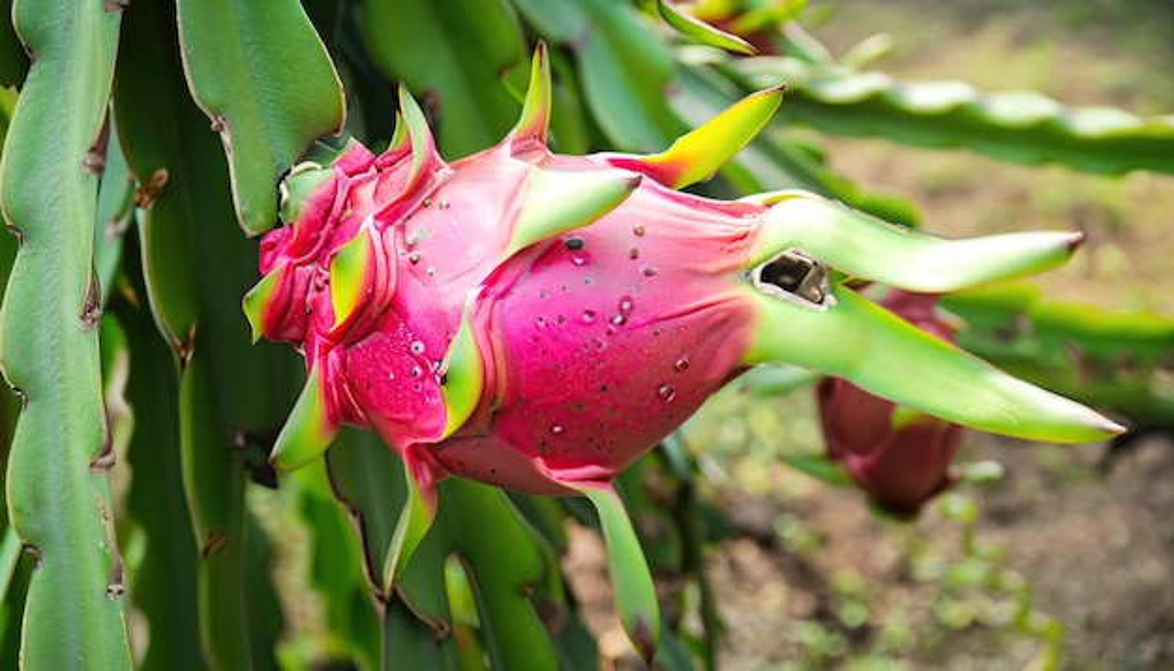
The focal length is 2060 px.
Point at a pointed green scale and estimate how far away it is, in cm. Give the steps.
Position in the image: (914, 370)
Opposite edges: (760, 313), (1116, 433)
Span in the image = sqrt((1116 - 760)^2 + (433 - 313)^2) = 376 px
Actual span: about 8.4 cm
Distance from the camera = focal length * actual span / span in the image = 2060 * 8.4 / 376 = 46.0 cm
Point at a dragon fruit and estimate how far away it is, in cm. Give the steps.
Position in the image: (597, 312)
Opposite edges: (244, 304), (1114, 424)
Span in the image = sqrt((1114 - 244)^2 + (424 - 304)^2) = 878 px
Actual span: about 21.0 cm
Distance from the camera = focal length * actual span / span in the image = 2060 * 21.0 / 878 = 49.3 cm
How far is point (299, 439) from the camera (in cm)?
51.7
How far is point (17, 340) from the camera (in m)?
0.534
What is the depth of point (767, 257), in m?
0.483
